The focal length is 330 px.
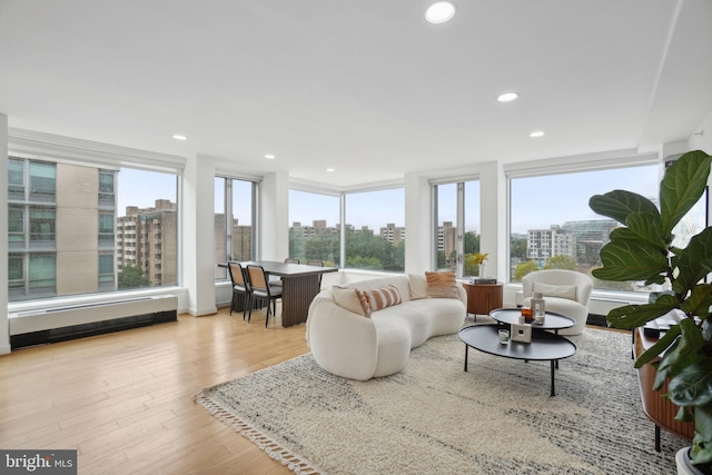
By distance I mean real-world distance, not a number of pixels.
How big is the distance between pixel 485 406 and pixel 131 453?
2.41 metres

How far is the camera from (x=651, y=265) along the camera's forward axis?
1292 millimetres

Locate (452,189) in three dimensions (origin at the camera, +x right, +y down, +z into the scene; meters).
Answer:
(1.94, -0.96, 6.75)

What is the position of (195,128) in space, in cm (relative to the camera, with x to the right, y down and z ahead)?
(-197, -133, 410)

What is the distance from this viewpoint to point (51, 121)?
3.85 m

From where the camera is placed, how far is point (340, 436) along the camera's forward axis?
2174 mm

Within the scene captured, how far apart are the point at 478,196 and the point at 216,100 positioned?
15.6 ft

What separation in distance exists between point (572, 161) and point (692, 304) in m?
4.97

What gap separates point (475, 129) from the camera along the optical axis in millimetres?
4062

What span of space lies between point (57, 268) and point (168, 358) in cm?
255

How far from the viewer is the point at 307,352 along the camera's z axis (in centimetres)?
383

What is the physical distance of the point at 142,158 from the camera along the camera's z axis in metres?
5.29

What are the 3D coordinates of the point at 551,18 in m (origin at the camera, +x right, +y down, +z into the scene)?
(1.15, -1.29, 1.98)

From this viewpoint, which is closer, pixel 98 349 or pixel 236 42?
pixel 236 42

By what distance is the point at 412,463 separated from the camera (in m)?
1.92

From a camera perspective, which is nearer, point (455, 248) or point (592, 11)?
point (592, 11)

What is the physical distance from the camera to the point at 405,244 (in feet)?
22.6

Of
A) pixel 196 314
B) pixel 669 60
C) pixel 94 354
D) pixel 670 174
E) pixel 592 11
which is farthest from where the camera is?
pixel 196 314

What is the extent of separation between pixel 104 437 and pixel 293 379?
138 centimetres

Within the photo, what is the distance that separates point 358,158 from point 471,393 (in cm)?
397

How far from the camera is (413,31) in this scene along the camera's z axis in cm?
212

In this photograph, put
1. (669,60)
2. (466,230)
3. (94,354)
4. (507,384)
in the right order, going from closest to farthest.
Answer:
(669,60)
(507,384)
(94,354)
(466,230)
